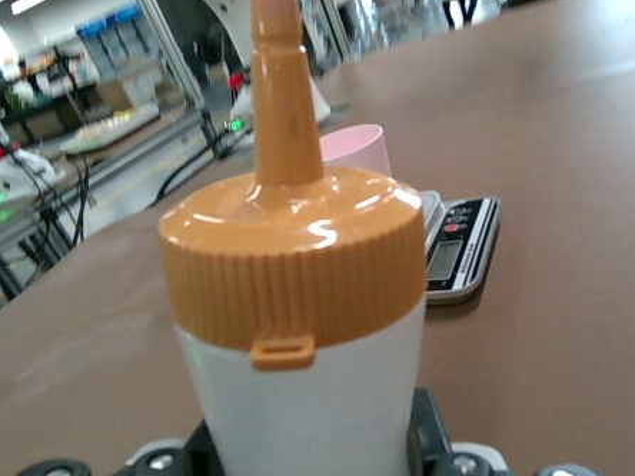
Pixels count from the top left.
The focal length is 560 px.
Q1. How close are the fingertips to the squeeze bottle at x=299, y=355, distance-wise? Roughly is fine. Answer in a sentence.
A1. The squeeze bottle at x=299, y=355 is located 4 inches from the end effector's fingertips.

